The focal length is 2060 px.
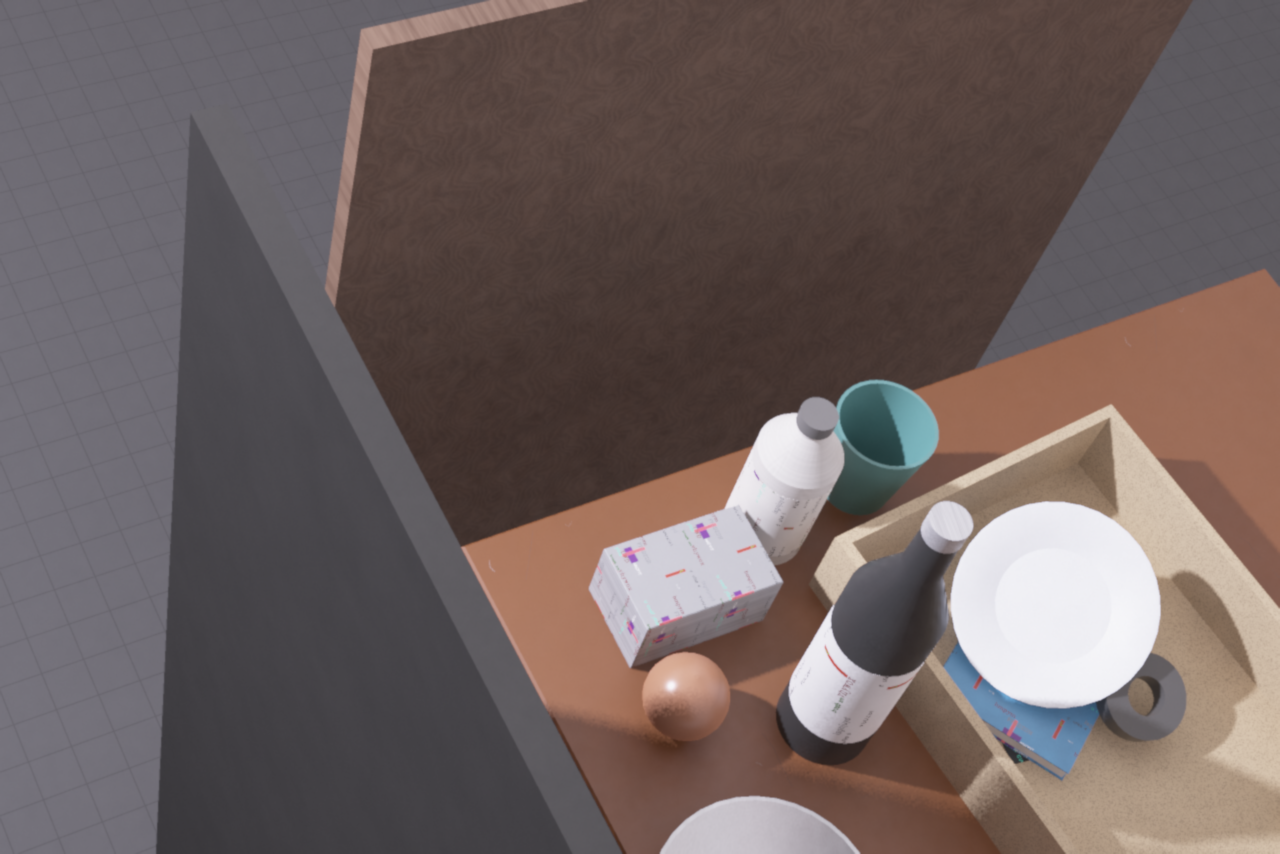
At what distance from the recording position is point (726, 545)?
159.1cm

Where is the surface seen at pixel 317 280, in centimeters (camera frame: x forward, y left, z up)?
(101.5, 15.9, 7.2)

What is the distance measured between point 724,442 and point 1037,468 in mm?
608

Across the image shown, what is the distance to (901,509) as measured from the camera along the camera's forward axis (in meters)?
1.631

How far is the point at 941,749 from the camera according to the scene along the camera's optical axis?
1.583 metres

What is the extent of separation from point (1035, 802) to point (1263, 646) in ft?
0.945

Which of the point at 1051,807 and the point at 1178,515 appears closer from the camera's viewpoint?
the point at 1051,807

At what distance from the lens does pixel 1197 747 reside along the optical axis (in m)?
1.651

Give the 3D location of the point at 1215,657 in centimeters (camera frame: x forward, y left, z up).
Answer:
(170.4, -47.7, -19.1)

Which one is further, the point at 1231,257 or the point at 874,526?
the point at 1231,257

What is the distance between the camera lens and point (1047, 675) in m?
1.627

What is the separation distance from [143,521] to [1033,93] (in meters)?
1.064

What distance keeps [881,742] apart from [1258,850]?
12.18 inches

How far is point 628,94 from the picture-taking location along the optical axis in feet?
5.383

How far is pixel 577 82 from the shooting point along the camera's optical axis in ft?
5.229

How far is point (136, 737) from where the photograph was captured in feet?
7.004
